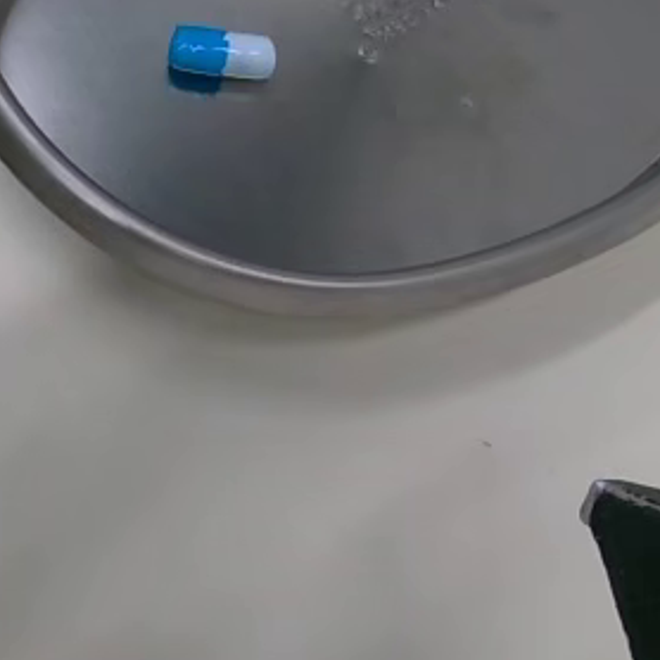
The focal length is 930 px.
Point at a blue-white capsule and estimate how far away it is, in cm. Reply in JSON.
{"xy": [210, 51], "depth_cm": 16.2}
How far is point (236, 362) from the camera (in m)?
0.156
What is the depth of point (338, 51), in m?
0.172
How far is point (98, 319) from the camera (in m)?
0.157
